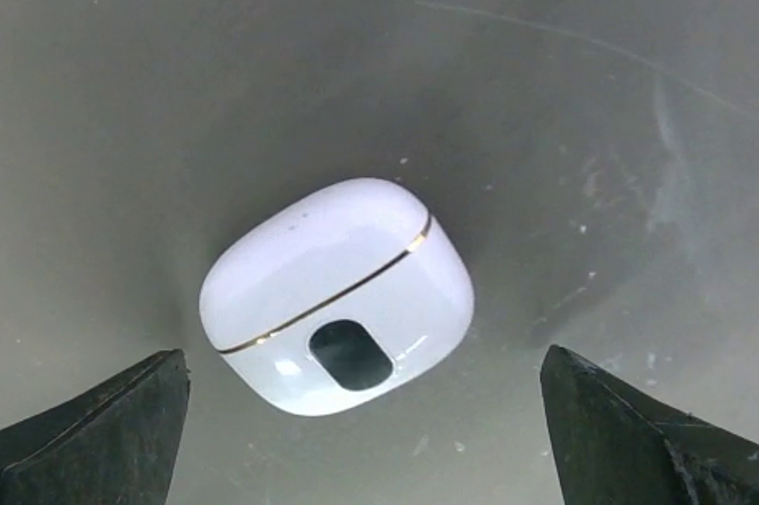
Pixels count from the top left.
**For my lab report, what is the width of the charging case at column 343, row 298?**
approx. 0.050 m

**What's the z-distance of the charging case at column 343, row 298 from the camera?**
approx. 0.122 m

